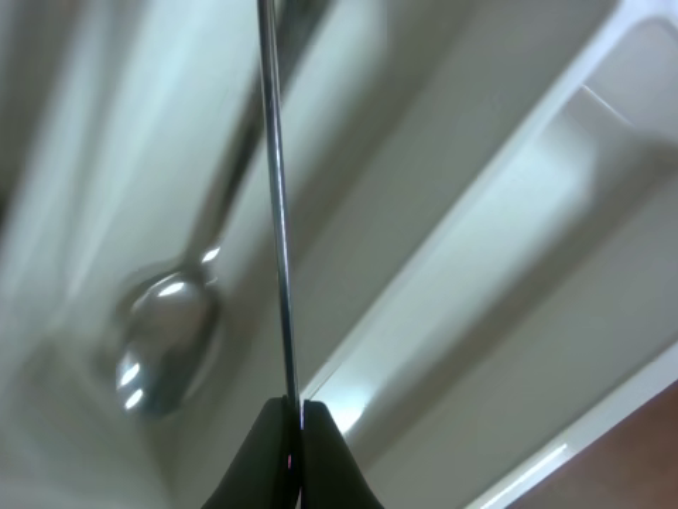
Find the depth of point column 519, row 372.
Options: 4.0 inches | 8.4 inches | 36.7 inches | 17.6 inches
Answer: 8.4 inches
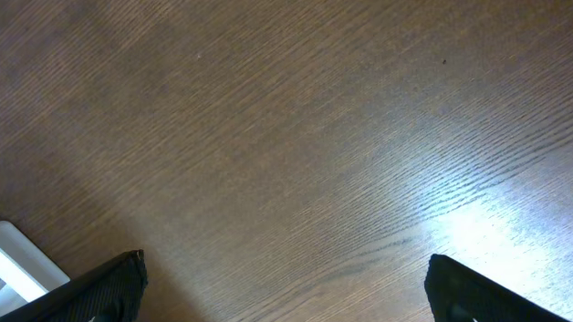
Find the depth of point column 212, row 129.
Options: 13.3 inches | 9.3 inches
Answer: 9.3 inches
